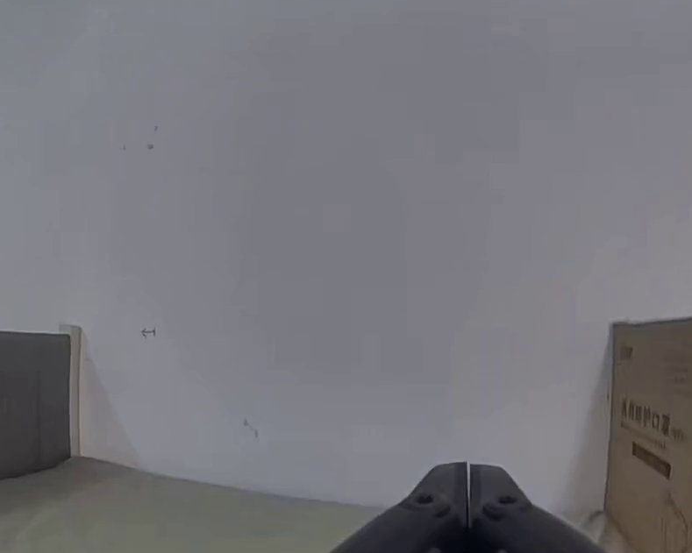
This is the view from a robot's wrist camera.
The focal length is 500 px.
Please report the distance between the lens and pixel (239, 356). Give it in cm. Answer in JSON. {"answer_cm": 132.1}
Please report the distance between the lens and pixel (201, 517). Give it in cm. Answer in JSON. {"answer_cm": 101.9}
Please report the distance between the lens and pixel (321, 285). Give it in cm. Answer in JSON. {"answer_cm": 130.0}
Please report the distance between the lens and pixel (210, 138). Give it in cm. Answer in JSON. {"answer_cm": 142.0}
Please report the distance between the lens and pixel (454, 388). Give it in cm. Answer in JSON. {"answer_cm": 120.0}
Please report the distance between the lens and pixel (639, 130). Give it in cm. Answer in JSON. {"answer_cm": 117.0}
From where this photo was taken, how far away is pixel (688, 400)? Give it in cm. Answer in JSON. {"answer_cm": 67.7}
